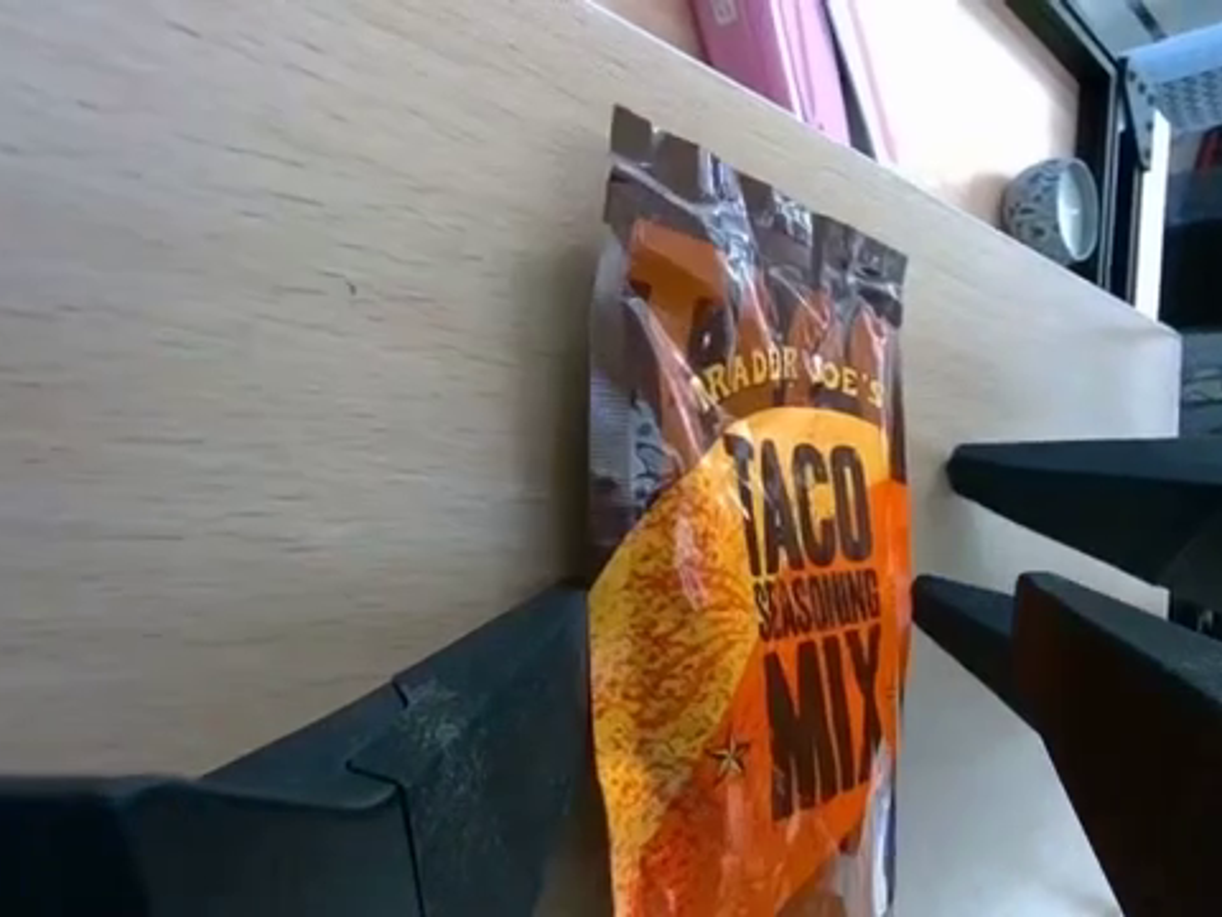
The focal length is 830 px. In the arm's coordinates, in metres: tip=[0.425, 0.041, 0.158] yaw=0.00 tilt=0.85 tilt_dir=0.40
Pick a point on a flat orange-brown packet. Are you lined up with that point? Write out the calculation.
Flat orange-brown packet: pixel (752, 587)
Spot straight below the gripper: (753, 602)
Offset right in the picture: about 0.000 m
Offset up in the picture: about 0.002 m
Picture right, in the arm's axes = (cos(yaw), sin(yaw)) = (cos(0.00), sin(0.00)) = (1.000, 0.000)
Picture up, in the arm's axes = (-sin(yaw), cos(yaw)) = (0.000, 1.000)
Move = offset right * picture right + offset up * picture up = 0.000 * (1.000, 0.000) + 0.002 * (0.000, 1.000) = (0.000, 0.002) m
New position = tip + move = (0.425, 0.041) + (0.000, 0.002) = (0.425, 0.043) m
Distance to move = sqrt(0.000^2 + 0.002^2) = 0.002 m
Lined up (within 0.02 m)? 0.002 < 0.02, so yes
